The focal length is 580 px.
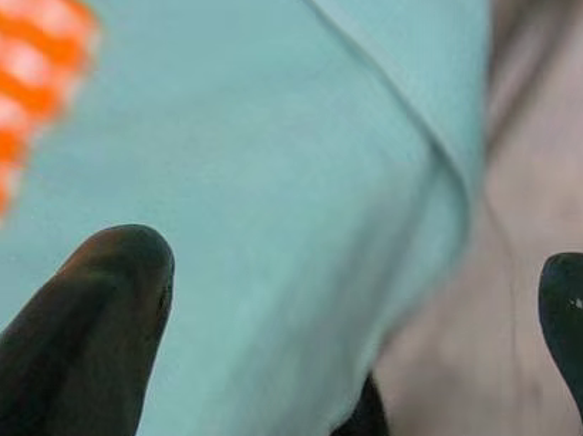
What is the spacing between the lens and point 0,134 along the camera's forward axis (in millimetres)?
274

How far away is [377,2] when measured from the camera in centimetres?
25.5

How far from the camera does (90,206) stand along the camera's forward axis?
0.864 feet

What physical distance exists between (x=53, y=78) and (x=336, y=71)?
13.1 centimetres

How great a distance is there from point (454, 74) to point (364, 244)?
0.082 m

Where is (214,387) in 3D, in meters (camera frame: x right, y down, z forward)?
(-0.033, 0.073, 0.250)

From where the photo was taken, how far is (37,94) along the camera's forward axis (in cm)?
27.5

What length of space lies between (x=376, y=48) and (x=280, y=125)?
5.3 cm

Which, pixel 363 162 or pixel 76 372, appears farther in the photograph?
pixel 363 162

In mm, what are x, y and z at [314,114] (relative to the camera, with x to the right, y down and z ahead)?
(11, -45, 254)

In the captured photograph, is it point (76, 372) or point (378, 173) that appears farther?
point (378, 173)

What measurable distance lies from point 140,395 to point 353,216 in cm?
16.7

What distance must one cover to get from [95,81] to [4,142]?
5.0 cm

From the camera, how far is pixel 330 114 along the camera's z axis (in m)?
0.253

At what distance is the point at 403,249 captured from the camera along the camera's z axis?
24.9 centimetres

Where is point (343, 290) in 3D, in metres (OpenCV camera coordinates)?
(0.023, 0.031, 0.248)

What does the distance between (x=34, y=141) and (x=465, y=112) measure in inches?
7.60

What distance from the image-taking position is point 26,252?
0.867ft

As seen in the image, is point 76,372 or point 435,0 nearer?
point 76,372

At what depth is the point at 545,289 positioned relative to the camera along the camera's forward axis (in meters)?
0.098

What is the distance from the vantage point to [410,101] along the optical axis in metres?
0.243
